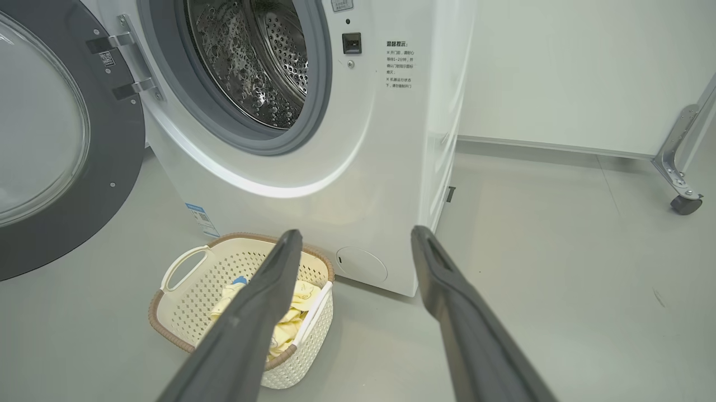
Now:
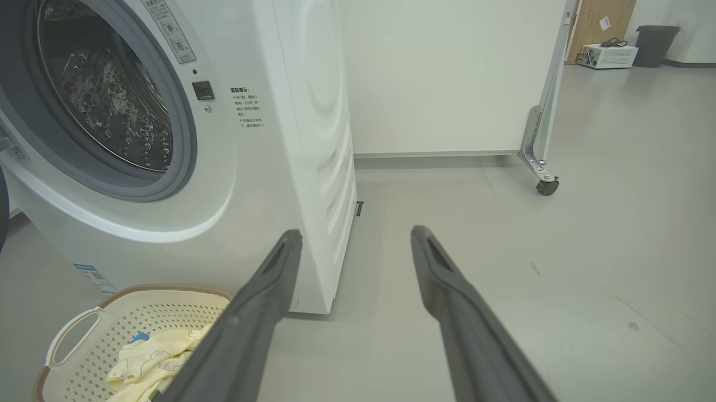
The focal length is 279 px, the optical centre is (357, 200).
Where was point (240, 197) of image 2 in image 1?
[360, 163]
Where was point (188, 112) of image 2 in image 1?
[328, 66]
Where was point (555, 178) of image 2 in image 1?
[699, 196]
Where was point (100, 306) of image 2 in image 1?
[209, 245]
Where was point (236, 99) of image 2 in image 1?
[389, 54]
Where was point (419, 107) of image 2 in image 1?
[540, 90]
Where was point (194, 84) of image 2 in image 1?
[344, 35]
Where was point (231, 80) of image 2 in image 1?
[390, 32]
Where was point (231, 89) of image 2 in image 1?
[388, 42]
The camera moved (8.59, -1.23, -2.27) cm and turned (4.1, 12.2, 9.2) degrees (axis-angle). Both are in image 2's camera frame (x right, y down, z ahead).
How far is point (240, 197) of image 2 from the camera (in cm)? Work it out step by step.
Same point in image 1: (360, 163)
Lens distortion: small
Corrected for the turn = (360, 163) rotated by (-4.1, -12.2, -9.2) degrees = (296, 187)
Shift in x = 296 − 240 = 56 px
Pixels from centre = 296 − 357 = -61 px
Depth = (focal length × move right − pixels from centre × move ahead) ÷ shift = (279 × 8.59 − (-61) × (-2.27)) ÷ 56 = (2396.61 − 138.47) ÷ 56 = 2258.14 ÷ 56 = 40.3 cm
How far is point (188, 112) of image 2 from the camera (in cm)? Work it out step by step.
Same point in image 1: (328, 66)
Lens distortion: small
Corrected for the turn = (328, 66) rotated by (-4.1, -12.2, -9.2) degrees = (247, 95)
Shift in x = 247 − 188 = 59 px
Pixels from centre = 247 − 357 = -110 px
Depth = (focal length × move right − pixels from centre × move ahead) ÷ shift = (279 × 8.59 − (-110) × (-2.27)) ÷ 59 = (2396.61 − 249.7) ÷ 59 = 2146.91 ÷ 59 = 36.4 cm
